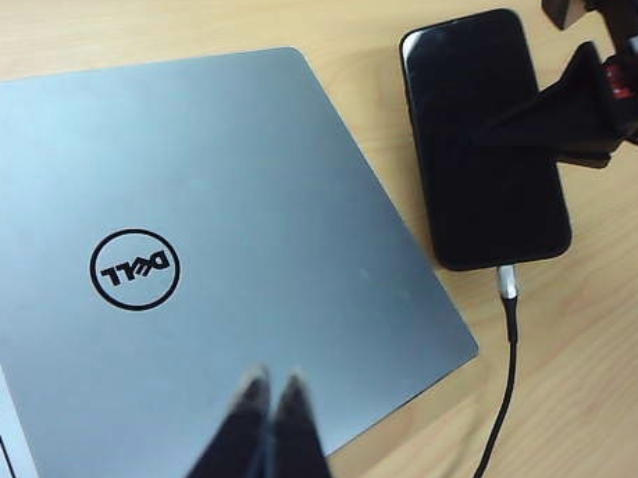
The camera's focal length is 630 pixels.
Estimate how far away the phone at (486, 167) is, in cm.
40.1
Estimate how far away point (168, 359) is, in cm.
27.6
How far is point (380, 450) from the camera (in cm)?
31.9
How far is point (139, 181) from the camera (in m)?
0.318
